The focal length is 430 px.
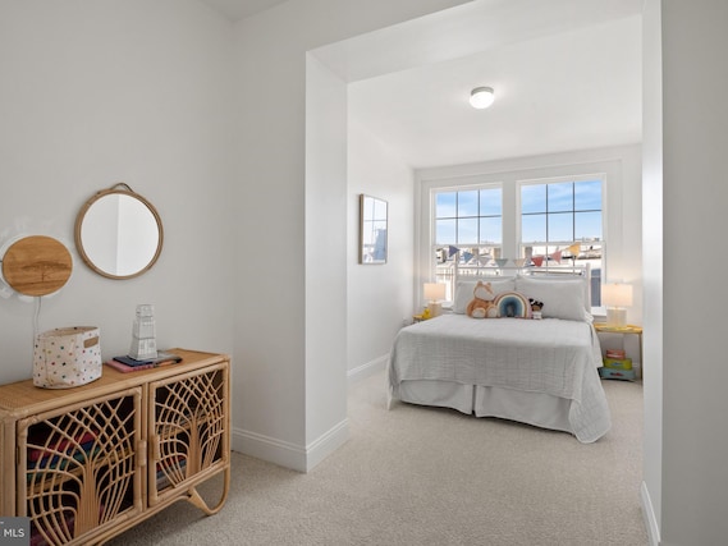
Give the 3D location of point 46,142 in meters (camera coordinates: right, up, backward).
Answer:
(-1.29, 0.53, -1.69)

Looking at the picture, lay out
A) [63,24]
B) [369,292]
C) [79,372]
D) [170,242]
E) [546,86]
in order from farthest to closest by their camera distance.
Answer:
[369,292] > [546,86] > [170,242] > [63,24] > [79,372]

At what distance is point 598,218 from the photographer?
505cm

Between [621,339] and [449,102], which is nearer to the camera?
[449,102]

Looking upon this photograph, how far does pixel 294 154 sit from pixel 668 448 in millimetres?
2130

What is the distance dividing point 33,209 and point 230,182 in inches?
43.0

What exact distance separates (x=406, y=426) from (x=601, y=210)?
365cm

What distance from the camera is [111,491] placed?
151cm

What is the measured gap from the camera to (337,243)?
264 cm

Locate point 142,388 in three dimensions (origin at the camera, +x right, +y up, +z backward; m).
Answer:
(-0.84, -0.44, -1.60)

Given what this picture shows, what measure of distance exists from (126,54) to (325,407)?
2124 mm

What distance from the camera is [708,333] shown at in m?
1.53

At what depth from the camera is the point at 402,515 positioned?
75.8 inches

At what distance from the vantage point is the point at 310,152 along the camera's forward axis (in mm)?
2384

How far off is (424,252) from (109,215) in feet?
14.5

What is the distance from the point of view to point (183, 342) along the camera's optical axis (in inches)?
89.9

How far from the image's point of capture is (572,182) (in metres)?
5.17

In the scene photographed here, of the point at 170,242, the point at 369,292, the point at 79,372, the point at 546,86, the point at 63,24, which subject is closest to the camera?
the point at 79,372

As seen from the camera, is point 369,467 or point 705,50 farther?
point 369,467

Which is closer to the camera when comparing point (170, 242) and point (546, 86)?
point (170, 242)

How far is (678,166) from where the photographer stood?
1.56 m

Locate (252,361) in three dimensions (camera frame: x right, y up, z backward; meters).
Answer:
(-0.67, -0.53, -2.53)

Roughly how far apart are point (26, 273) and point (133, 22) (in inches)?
51.6
